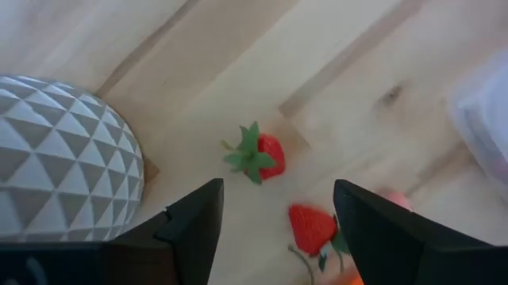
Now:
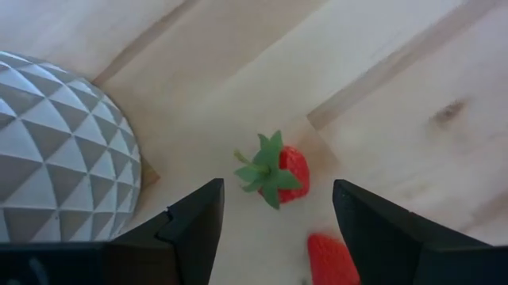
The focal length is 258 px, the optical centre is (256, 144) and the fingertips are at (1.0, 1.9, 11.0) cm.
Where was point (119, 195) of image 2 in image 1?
[130, 186]
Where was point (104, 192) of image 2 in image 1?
[119, 183]
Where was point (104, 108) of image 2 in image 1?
[109, 115]
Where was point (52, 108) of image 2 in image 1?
[73, 118]
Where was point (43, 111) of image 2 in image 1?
[68, 122]
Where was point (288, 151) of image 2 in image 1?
[264, 137]
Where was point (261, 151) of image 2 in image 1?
[243, 140]
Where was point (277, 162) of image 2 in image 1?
[256, 147]
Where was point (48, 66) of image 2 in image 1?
[59, 84]
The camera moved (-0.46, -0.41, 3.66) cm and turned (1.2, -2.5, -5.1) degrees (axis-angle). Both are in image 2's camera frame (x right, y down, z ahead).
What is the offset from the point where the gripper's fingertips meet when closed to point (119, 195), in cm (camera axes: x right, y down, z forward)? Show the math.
Match in image 1: (130, 186)
Lens distortion: small
Without the rotation = (130, 186) rotated by (-1.2, 2.5, 5.1) degrees = (140, 180)
Disparity in x = 140 - 119 = 21 px
Pixels from centre = 140 - 256 = -116 px
Depth = (focal length · move right - pixels from centre · move ahead) / disparity = (258 · (-0.46) - (-116) · 3.66) / 21 = (-118.68 - (-424.56)) / 21 = 305.88 / 21 = 14.6 cm
Right of the camera = (x - centre x) · depth / focal length = (119 - 256) · 14.6 / 258 = -7.8 cm
Down from the camera = (y - centre y) · depth / focal length = (195 - 144) · 14.6 / 258 = 2.9 cm
From the fingertips = (right, down, depth) - fingertips = (-7.8, 2.9, 14.6) - (1.0, 1.9, 11.0) = (-8.8, 1.0, 3.6) cm
Would closing now pinch that exact spot? no
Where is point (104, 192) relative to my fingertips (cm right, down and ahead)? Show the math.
Match in image 1: (119, 183)
Lens distortion: small
Without the rotation = (119, 183) rotated by (-1.2, 2.5, 5.1) degrees = (130, 176)
Disparity in x = 130 - 104 = 26 px
Pixels from centre = 130 - 256 = -126 px
Depth = (focal length · move right - pixels from centre · move ahead) / disparity = (258 · (-0.46) - (-126) · 3.66) / 26 = (-118.68 - (-461.16)) / 26 = 342.48 / 26 = 13.2 cm
Right of the camera = (x - centre x) · depth / focal length = (104 - 256) · 13.2 / 258 = -7.8 cm
Down from the camera = (y - centre y) · depth / focal length = (192 - 144) · 13.2 / 258 = 2.5 cm
From the fingertips = (right, down, depth) - fingertips = (-7.8, 2.5, 13.2) - (1.0, 1.9, 11.0) = (-8.8, 0.6, 2.2) cm
Would closing now pinch that exact spot? no
